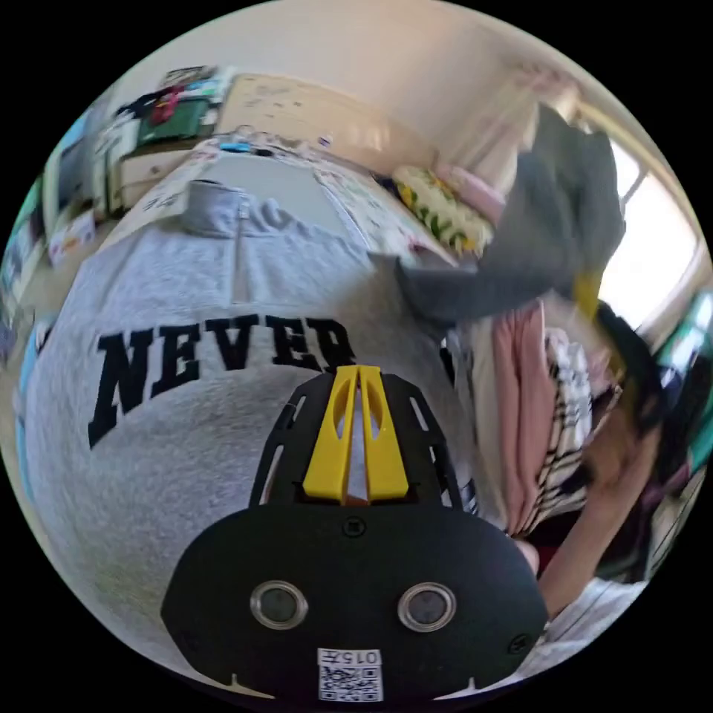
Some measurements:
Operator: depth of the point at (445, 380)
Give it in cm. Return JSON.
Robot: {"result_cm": 35.8}
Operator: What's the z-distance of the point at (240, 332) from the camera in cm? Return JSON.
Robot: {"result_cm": 21.6}
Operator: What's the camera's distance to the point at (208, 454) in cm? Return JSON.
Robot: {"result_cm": 14.5}
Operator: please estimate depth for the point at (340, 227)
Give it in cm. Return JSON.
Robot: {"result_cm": 50.7}
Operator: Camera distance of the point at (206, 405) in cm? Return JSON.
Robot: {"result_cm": 16.3}
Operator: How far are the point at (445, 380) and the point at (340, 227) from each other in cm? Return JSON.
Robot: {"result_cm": 48.1}
